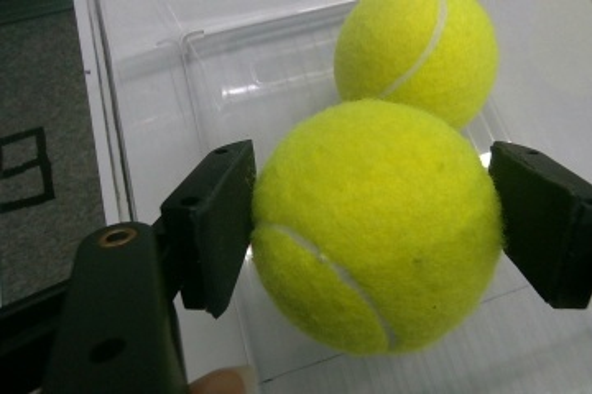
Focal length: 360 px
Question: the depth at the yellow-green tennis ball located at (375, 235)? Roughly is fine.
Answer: 0.08 metres

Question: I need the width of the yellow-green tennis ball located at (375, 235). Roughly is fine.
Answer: 0.07 metres

